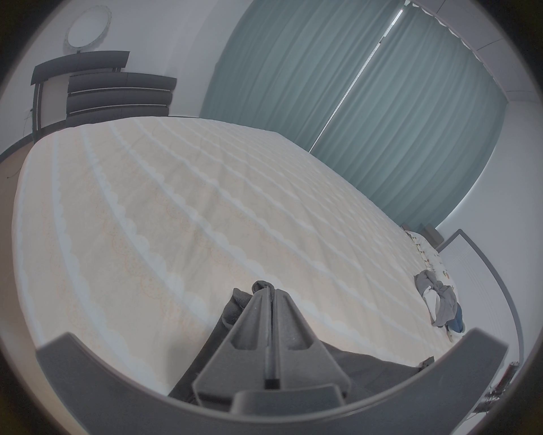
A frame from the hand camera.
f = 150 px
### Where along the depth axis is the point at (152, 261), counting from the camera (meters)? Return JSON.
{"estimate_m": 0.117}

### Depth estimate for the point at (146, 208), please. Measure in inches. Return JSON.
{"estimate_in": 5.9}

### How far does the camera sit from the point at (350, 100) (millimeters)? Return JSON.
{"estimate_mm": 1069}

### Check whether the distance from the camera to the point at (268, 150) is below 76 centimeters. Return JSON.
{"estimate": true}

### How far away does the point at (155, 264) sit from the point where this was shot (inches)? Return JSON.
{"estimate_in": 4.6}

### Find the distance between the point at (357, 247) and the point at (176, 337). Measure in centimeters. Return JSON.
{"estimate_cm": 39.3}

